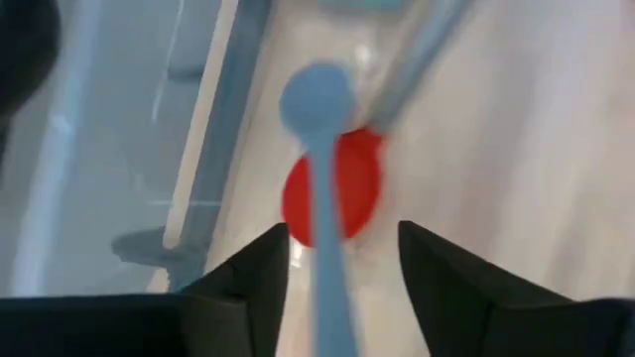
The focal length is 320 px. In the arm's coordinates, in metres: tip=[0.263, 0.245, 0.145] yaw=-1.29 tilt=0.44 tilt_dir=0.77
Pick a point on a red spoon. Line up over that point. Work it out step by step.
Red spoon: at (347, 188)
Spot straight below the gripper: (372, 213)
Gap right in the picture ≈ -0.018 m
Gap up in the picture ≈ 0.019 m
Picture right, in the arm's axes = (cos(yaw), sin(yaw)) = (cos(-1.29), sin(-1.29)) = (0.277, -0.961)
Picture up, in the arm's axes = (-sin(yaw), cos(yaw)) = (0.961, 0.277)
Move = gap right × picture right + gap up × picture up = -0.018 × (0.277, -0.961) + 0.019 × (0.961, 0.277) = (0.013, 0.023) m
New position = tip + move = (0.263, 0.245) + (0.013, 0.023) = (0.276, 0.268) m
Length of the move = √(0.013² + 0.023²) = 0.026 m
Lined up before moving (within 0.02 m)? 0.026 ≥ 0.02, so no
